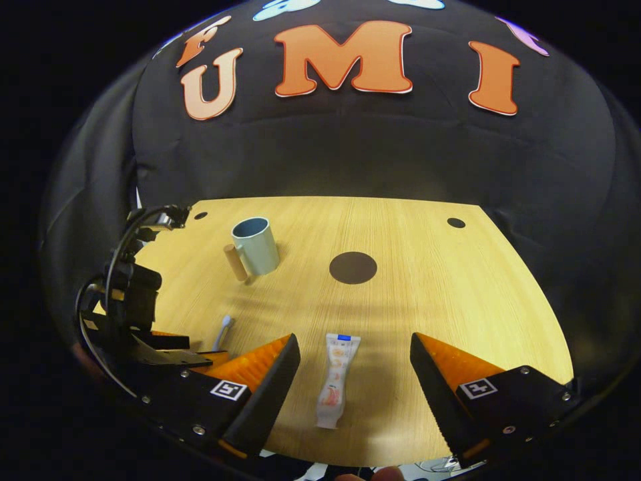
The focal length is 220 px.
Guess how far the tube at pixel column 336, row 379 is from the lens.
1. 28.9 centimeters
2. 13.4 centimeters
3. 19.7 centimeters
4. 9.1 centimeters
3
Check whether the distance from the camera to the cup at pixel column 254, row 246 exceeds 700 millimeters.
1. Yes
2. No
2
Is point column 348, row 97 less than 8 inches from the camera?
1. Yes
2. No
2
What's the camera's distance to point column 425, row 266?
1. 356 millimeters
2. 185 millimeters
1
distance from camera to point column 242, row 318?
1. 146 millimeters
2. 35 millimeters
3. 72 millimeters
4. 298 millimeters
4
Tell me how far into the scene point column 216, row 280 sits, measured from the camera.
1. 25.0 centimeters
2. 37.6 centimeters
2
